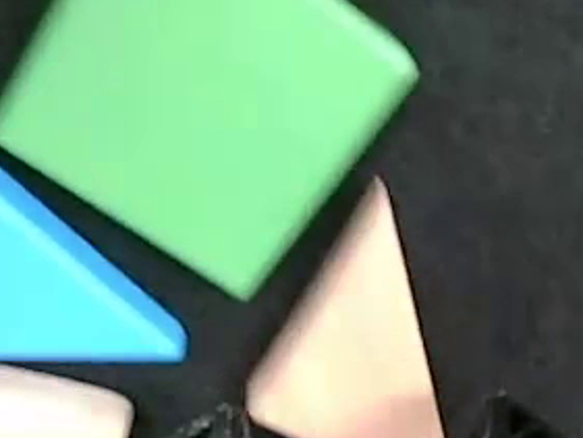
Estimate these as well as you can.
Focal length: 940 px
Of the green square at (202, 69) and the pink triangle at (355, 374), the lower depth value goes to the green square.
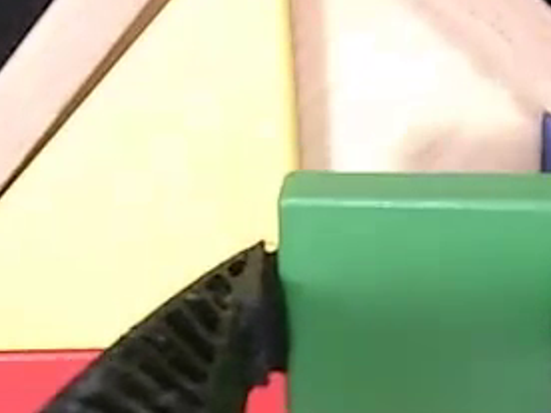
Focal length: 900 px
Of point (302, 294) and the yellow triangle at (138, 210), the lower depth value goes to point (302, 294).
